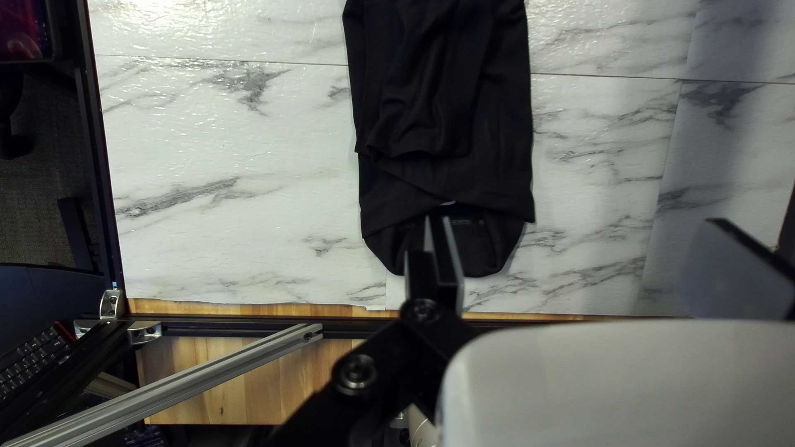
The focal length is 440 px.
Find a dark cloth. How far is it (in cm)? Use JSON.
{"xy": [437, 50], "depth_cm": 41.5}
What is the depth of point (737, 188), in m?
0.50
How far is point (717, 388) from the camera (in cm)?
6.7
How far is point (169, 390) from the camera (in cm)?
39.4
